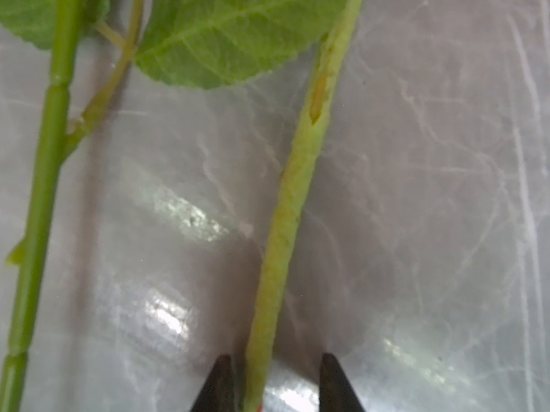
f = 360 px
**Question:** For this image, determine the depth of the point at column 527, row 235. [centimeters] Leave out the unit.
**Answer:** 9.3

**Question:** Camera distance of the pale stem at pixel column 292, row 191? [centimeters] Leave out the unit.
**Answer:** 8.8

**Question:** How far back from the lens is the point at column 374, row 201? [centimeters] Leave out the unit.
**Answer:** 9.2

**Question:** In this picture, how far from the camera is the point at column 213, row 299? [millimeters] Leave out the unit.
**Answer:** 98

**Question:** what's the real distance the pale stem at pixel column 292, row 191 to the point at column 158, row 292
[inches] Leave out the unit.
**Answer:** 1.8

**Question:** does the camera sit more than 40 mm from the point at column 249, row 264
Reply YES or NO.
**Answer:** YES.

